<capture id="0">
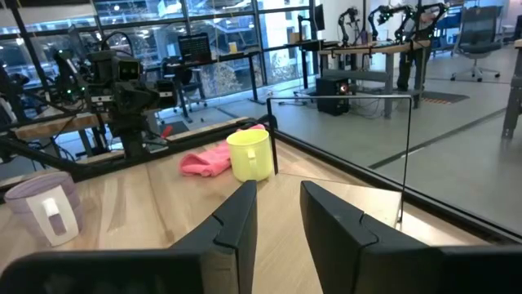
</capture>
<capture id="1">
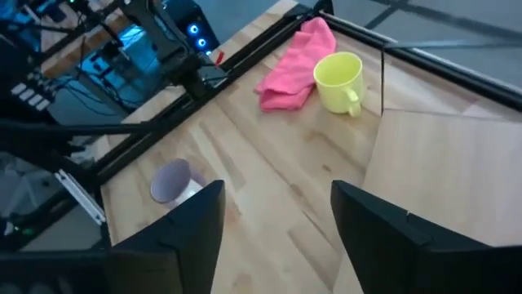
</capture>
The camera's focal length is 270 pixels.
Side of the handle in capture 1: right.
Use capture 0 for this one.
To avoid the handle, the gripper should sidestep right.
